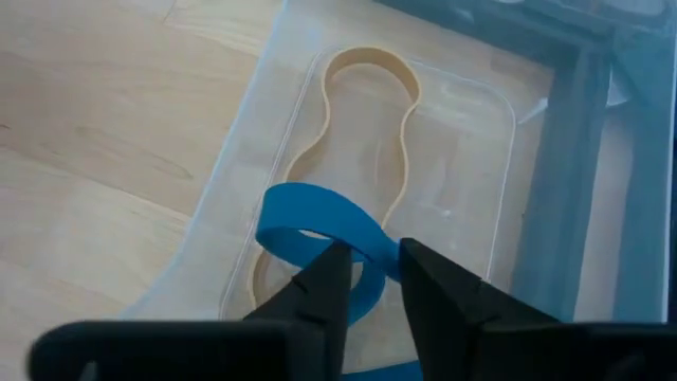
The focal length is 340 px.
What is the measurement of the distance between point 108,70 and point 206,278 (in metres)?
0.12

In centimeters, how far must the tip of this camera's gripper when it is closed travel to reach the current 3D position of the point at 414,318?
2.5

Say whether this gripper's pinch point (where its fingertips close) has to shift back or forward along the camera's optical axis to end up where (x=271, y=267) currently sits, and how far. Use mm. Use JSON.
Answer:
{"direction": "forward", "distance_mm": 53}

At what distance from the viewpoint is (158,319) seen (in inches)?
6.02

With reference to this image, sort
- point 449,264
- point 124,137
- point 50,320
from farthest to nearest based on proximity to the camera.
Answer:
point 124,137 → point 50,320 → point 449,264

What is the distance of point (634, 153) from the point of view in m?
0.18

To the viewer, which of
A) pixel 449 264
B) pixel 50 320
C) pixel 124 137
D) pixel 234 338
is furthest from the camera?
pixel 124 137

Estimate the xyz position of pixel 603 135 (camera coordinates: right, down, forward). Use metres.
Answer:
(0.140, -0.030, 0.180)

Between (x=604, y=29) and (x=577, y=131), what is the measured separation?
57 mm

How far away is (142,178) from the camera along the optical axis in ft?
0.55

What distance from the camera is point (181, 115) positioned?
0.18 m

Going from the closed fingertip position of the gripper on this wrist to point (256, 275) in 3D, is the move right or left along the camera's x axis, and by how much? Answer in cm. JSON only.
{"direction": "left", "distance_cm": 5.0}

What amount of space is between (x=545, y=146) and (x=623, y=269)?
0.07m

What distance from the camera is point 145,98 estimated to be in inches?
7.01

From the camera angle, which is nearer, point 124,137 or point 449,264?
point 449,264

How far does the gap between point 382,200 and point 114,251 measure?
0.13m

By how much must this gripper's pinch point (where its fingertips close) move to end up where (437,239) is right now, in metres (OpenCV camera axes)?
(0.038, 0.005, 0.063)

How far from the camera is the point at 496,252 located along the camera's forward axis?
0.566 feet

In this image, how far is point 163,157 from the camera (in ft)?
0.56

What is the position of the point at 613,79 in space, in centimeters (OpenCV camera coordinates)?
(14.6, -6.0, 18.2)

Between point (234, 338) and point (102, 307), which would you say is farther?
point (102, 307)

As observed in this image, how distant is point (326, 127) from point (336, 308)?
4.71 inches

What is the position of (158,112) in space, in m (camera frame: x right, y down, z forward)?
(-0.095, -0.041, 0.177)

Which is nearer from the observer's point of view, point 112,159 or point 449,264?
point 449,264

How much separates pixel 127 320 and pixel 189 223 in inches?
1.95

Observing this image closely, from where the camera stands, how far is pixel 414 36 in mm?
200

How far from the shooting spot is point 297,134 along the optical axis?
18.0 centimetres
